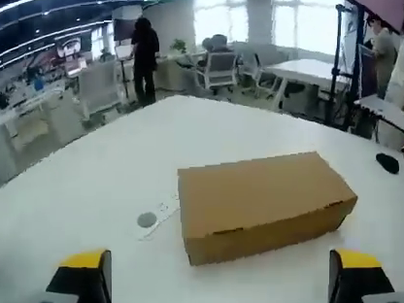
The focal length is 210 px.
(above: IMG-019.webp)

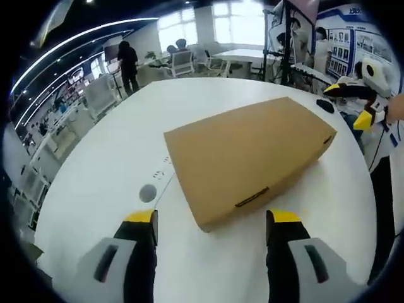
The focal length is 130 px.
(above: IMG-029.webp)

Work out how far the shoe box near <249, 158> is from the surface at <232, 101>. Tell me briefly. Somewhere around 355 millimetres.
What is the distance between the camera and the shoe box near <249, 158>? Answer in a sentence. The camera is 156 millimetres from the shoe box near <249, 158>.
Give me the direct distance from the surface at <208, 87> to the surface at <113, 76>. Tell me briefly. ~3107 millimetres
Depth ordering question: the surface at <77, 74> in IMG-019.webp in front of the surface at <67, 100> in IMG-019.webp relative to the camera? Yep
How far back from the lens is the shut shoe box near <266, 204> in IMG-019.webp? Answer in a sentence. It's 286 millimetres away.
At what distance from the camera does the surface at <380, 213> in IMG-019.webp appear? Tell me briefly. Approximately 328 millimetres.
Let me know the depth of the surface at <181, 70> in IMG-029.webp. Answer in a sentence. It's about 2341 millimetres away.
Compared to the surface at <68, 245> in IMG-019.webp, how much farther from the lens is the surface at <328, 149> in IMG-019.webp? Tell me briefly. 242 millimetres behind.
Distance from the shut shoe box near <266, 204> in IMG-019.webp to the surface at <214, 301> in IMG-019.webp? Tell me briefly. approx 169 millimetres
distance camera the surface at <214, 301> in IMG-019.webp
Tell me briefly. Maybe 242 millimetres.
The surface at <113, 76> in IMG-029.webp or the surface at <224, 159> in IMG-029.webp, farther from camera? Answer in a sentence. I think the surface at <113, 76> in IMG-029.webp.
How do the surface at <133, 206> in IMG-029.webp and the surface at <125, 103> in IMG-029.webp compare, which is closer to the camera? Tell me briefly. The surface at <133, 206> in IMG-029.webp.
